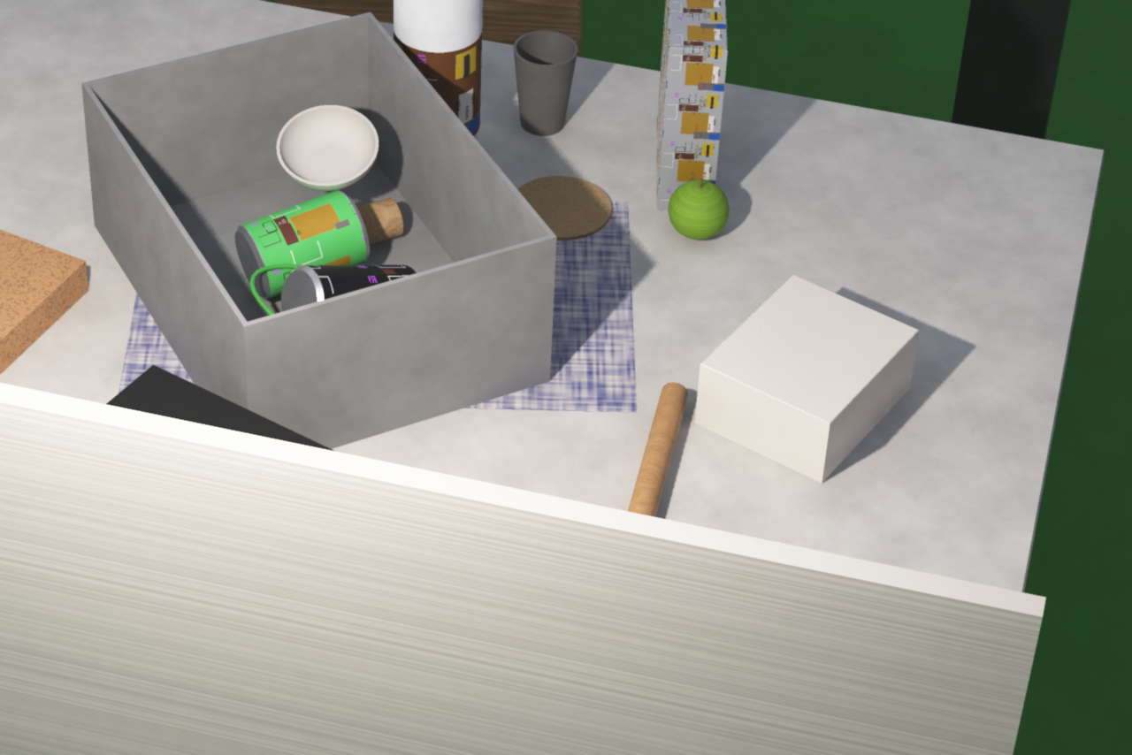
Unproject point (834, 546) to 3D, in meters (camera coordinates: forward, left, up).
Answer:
(2.402, -0.235, -0.148)

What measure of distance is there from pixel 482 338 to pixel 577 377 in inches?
4.93

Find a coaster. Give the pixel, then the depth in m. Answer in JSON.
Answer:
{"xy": [569, 205], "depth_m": 2.757}

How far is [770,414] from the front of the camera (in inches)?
96.61

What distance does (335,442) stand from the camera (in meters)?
2.47

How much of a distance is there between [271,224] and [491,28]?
1370 mm

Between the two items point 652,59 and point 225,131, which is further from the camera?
point 652,59

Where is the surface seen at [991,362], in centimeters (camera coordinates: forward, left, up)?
(260.2, -40.4, 1.4)

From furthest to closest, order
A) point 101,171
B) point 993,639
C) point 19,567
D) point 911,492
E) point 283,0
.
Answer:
point 283,0 > point 101,171 > point 911,492 > point 19,567 > point 993,639

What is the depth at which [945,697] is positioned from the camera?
6.477ft

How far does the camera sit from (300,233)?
8.436ft

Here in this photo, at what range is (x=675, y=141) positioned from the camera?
8.884ft

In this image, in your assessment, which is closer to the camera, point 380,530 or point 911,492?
point 380,530

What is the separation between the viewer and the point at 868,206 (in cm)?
278.4

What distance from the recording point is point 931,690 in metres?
1.97

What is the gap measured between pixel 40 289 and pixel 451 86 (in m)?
0.46

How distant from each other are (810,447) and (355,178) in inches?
20.20

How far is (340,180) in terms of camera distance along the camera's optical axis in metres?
2.64

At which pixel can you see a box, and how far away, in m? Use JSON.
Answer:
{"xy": [806, 377], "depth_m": 2.463}
